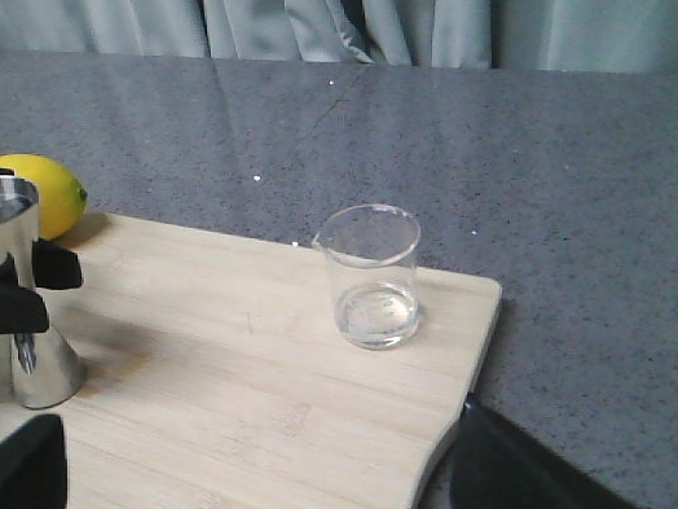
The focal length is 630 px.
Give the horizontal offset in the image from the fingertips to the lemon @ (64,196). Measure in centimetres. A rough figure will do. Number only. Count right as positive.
-13
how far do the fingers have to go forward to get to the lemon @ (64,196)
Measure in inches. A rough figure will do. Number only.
13
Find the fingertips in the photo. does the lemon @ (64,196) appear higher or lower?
higher
